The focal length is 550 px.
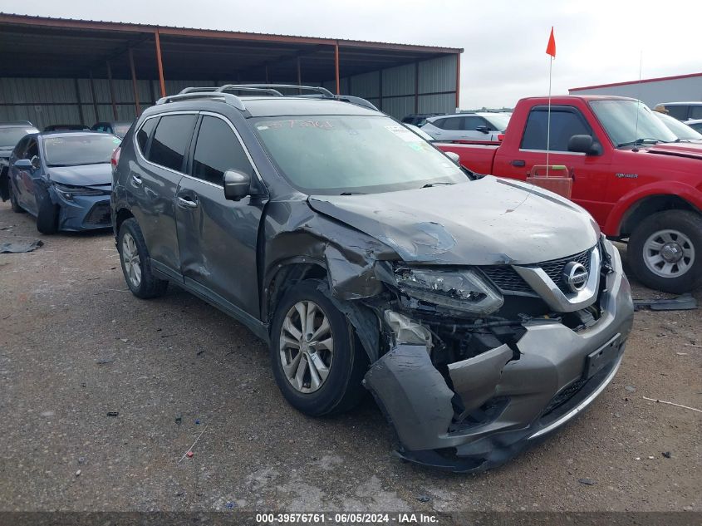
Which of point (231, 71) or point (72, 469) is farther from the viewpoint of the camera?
point (231, 71)

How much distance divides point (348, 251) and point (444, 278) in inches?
20.0

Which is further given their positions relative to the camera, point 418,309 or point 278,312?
point 278,312

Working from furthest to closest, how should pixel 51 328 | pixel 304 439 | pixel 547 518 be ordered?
pixel 51 328 → pixel 304 439 → pixel 547 518

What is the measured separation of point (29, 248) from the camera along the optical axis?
777 centimetres

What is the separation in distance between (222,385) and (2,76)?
32.4m

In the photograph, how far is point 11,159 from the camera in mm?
10352

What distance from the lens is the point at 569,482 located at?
2.65m

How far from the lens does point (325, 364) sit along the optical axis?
305cm

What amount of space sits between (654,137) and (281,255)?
4.80 m

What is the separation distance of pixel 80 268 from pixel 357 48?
18498mm

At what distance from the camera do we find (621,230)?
5.57 m

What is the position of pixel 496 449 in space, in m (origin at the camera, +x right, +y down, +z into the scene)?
(0.67, 0.86, 2.55)

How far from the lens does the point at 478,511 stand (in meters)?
2.47

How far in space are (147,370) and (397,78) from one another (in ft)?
90.9

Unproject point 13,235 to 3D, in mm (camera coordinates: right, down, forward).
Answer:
(-5359, -436, 8727)

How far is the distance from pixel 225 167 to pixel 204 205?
0.31 meters

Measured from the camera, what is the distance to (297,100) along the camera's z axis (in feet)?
14.0

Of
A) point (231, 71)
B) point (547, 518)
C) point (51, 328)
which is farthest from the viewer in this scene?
point (231, 71)

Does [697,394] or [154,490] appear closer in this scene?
[154,490]

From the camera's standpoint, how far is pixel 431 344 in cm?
253

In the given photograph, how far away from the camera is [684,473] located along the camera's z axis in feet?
8.90

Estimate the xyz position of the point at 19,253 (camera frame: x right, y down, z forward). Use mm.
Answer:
(-4557, -126, 7551)
